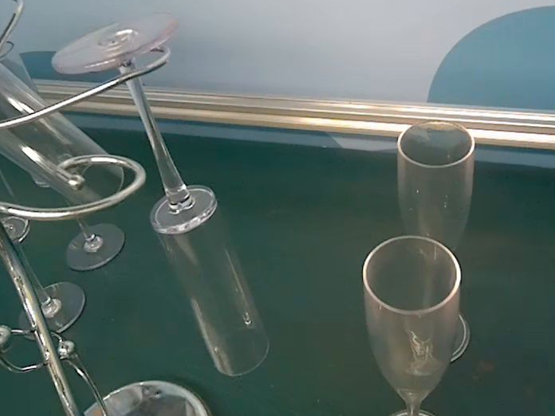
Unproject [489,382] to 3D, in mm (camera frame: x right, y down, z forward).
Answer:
(187, 142, 458)

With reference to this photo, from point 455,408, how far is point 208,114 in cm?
46.0

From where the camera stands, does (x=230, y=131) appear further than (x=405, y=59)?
Yes

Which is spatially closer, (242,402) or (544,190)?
(242,402)

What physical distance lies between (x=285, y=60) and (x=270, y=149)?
122 mm

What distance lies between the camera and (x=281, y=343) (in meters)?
0.529

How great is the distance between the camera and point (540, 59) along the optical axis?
0.567 metres

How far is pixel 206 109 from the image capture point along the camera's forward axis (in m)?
0.725

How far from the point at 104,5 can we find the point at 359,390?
0.570m

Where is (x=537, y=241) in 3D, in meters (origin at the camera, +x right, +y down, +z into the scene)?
(0.279, 0.032, 0.552)

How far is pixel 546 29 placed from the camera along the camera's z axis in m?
0.544

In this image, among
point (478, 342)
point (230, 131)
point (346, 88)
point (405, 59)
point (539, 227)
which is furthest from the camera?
point (230, 131)

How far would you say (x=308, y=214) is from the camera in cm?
64.7

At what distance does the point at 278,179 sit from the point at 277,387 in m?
0.284

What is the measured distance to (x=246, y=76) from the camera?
2.387 ft

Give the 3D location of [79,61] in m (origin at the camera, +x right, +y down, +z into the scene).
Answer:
(-0.101, -0.072, 0.288)

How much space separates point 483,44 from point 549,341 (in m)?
0.306

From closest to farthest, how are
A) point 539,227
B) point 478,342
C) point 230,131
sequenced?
point 478,342 < point 539,227 < point 230,131

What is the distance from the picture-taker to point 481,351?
47.8 centimetres

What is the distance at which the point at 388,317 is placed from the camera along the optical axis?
28.8 centimetres

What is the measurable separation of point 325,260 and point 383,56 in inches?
9.45

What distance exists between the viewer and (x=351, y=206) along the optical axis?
644 mm

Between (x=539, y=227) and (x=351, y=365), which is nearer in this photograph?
(x=351, y=365)
